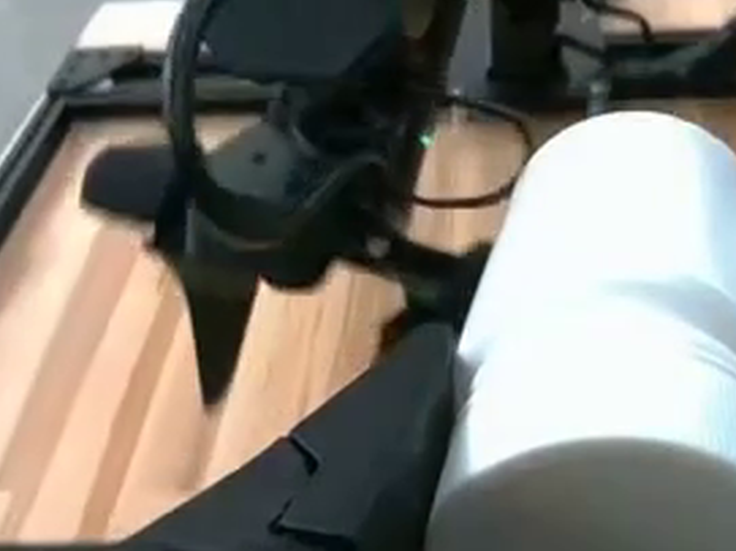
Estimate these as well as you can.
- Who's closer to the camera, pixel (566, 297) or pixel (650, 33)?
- In the comparison between pixel (566, 297) and pixel (650, 33), the closer to the camera is pixel (566, 297).
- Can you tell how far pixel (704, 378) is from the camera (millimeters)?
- The range from the camera to pixel (704, 378) is 78mm.
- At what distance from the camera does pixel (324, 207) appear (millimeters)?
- From where the picture was taken, pixel (324, 207) is about 283mm away.
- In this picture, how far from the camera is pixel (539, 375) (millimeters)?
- The range from the camera to pixel (539, 375) is 82mm.
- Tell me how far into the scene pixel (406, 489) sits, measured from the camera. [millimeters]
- The camera sees pixel (406, 489) at a depth of 77mm.
